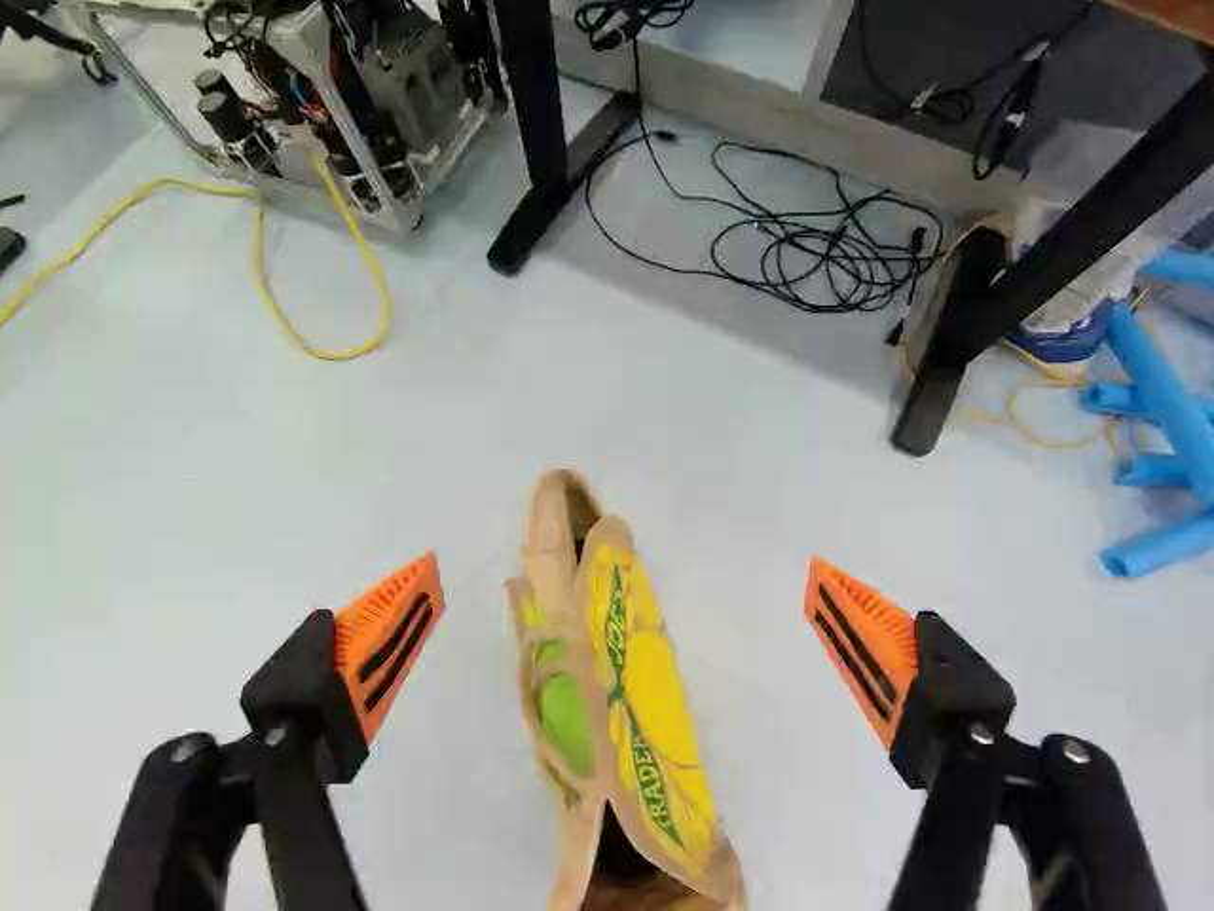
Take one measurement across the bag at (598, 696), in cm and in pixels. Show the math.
True size: about 22.4 cm
Edge pixels: (524, 707), (679, 685)
Apparent size = sqrt((679 - 524)^2 + (707 - 685)^2) = 157 px
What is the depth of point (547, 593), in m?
0.477
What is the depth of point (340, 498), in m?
0.800
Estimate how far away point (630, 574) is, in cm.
64.4
